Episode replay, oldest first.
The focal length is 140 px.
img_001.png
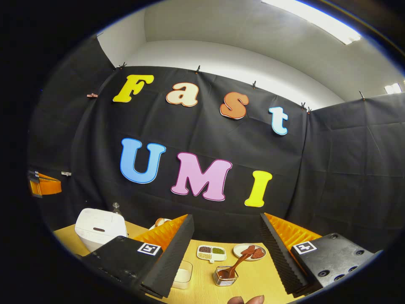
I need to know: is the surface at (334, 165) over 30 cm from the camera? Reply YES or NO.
YES
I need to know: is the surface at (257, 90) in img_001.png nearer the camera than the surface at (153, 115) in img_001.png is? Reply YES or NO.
NO
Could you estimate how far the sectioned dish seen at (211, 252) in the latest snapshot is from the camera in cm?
Approx. 54.1 cm
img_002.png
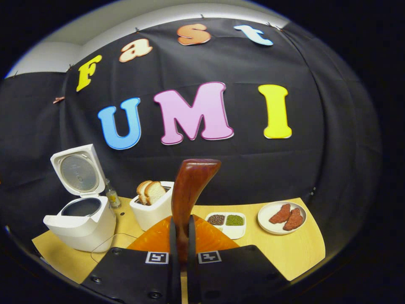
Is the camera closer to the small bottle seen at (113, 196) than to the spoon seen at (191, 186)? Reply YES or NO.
NO
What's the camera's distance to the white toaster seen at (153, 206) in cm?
Approx. 36.8 cm
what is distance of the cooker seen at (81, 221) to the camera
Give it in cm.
Approx. 20.8 cm
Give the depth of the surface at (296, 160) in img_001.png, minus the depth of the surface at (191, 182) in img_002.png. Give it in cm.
80.8 cm
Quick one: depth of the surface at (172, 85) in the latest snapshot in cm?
Approx. 58.9 cm
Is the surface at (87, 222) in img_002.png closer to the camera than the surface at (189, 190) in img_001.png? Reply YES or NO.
YES
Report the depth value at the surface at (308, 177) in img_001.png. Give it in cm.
Approx. 80.2 cm
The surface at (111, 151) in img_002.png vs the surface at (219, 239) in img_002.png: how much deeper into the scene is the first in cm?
Approx. 61.8 cm
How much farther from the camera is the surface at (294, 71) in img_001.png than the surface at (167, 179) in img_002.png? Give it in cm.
83.3 cm
